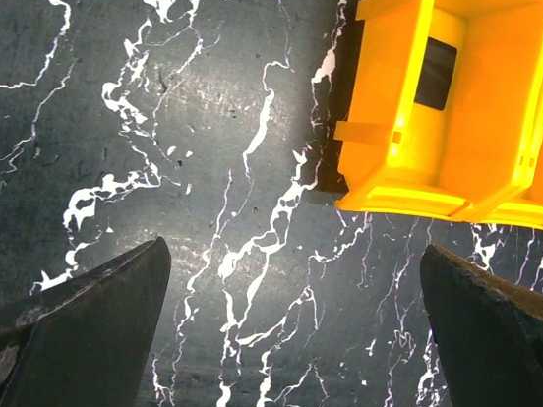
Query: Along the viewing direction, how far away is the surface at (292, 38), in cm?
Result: 29.9 cm
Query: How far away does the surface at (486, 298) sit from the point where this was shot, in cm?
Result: 9.3 cm
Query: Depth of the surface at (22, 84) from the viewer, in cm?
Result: 25.0 cm
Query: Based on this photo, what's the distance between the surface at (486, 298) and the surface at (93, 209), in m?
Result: 0.245 m
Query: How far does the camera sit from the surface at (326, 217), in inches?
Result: 13.3 in
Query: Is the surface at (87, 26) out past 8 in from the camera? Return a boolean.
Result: true
